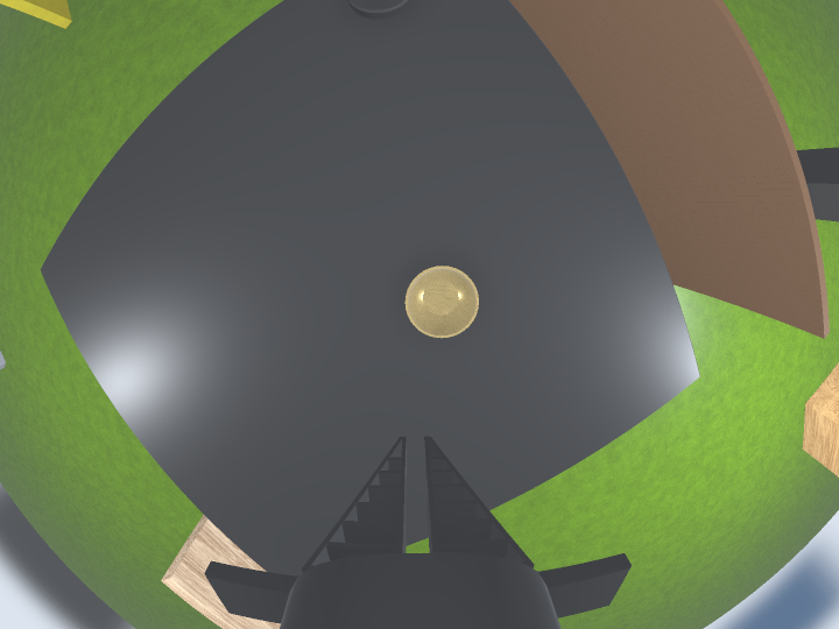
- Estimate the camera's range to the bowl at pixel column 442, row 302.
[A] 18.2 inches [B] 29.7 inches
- A
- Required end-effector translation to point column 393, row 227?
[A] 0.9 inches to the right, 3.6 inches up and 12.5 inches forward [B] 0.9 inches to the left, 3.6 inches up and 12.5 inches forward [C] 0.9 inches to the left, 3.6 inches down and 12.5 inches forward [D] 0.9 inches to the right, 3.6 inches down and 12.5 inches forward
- B
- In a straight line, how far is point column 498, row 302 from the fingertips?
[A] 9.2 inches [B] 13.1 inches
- B
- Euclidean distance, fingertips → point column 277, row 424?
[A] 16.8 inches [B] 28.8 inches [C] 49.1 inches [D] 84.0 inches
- A
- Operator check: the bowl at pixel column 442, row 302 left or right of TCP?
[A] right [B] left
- A
